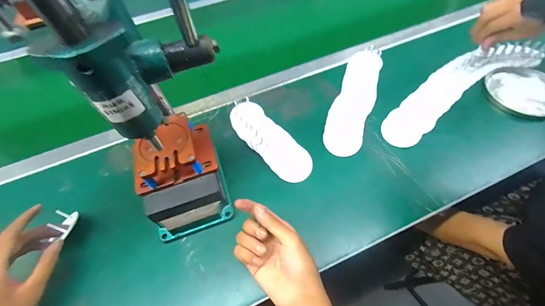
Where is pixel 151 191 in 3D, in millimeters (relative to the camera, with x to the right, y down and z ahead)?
(-161, 51, 338)

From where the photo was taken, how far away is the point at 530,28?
417mm

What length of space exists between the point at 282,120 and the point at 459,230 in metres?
0.36

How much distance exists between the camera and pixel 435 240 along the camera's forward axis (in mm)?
544

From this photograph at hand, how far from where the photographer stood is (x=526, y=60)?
51.1 cm

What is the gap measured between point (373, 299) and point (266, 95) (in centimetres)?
104.8

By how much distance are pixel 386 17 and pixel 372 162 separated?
735mm

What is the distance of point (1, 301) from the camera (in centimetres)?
27.7

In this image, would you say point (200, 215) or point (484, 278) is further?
point (484, 278)

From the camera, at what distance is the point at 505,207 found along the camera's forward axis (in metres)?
0.53

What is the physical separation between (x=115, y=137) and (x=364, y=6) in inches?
34.38

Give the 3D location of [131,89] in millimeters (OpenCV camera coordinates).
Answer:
(-119, -54, 216)

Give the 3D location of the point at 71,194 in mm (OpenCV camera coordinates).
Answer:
(-335, 70, 425)

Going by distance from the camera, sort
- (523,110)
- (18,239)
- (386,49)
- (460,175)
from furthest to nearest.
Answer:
1. (386,49)
2. (523,110)
3. (460,175)
4. (18,239)

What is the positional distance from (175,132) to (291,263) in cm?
22.6

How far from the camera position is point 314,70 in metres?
0.56

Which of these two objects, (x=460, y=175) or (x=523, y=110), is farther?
(x=523, y=110)

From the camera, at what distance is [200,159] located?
362 millimetres

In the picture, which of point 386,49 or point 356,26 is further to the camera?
point 356,26

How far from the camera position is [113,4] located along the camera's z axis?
24.3cm

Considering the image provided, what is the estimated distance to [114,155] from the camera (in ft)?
1.51

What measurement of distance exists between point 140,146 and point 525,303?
27.87 inches

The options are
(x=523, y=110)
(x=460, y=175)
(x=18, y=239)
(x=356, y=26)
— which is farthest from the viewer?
(x=356, y=26)
